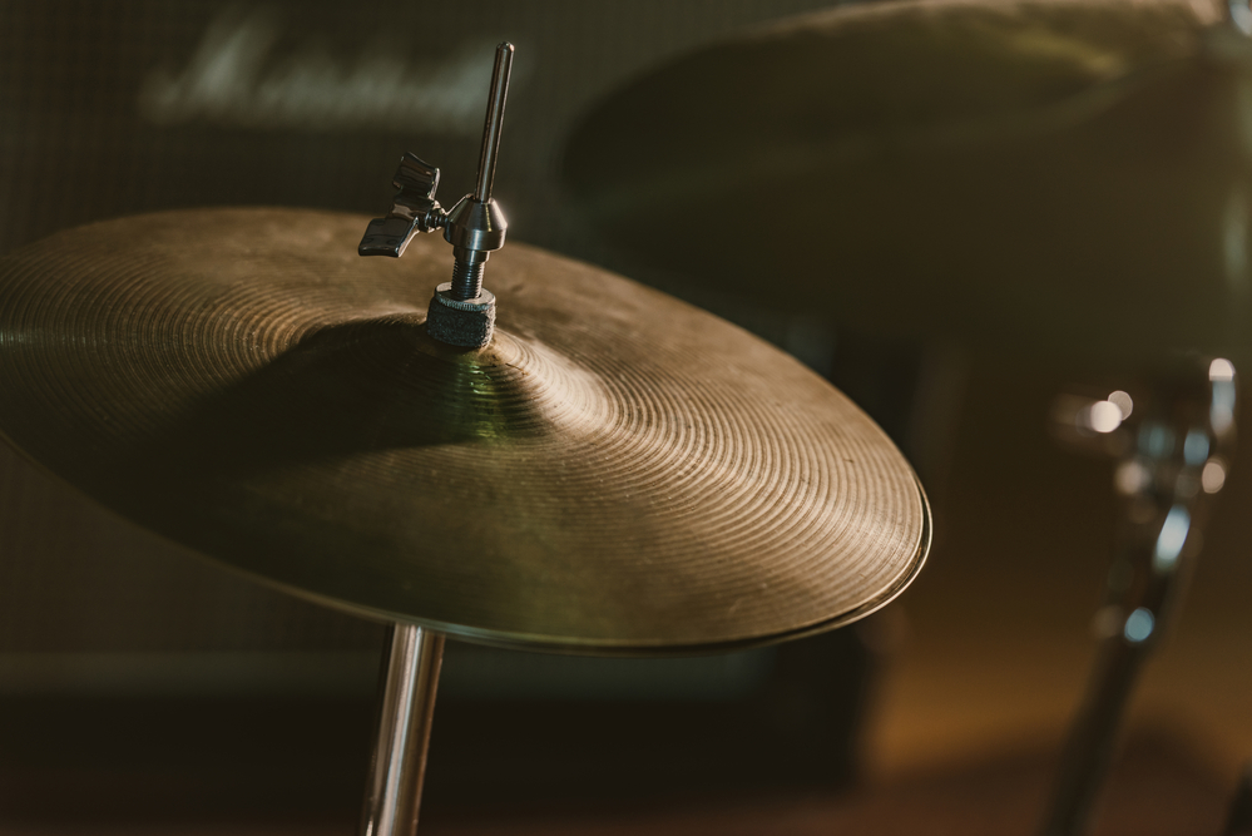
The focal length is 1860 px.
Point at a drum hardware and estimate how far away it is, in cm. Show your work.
Pixel: (458, 226)
Opposite edges: (440, 341), (500, 45)
Apparent size = sqrt((500 - 440)^2 + (341 - 45)^2) = 302 px
Actual size: about 11.0 cm
Distance = focal length * actual size / apparent size = 1860 * 11.0 / 302 = 67.7 cm
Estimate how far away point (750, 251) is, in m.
0.83
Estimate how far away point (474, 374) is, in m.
0.67
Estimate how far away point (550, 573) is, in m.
0.59
